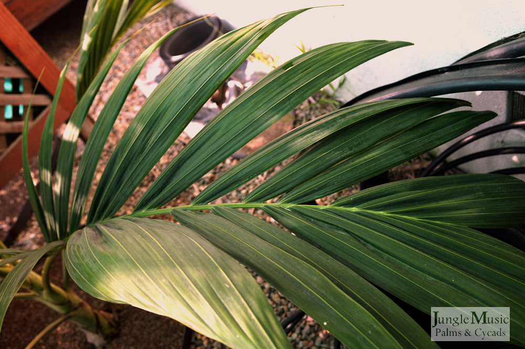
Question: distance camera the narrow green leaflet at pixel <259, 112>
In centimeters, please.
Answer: Measured from the camera, the narrow green leaflet at pixel <259, 112> is 49.3 centimeters away.

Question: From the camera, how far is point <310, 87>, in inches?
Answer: In camera coordinates, point <310, 87> has a depth of 19.2 inches.

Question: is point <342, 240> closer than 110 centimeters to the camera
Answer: Yes

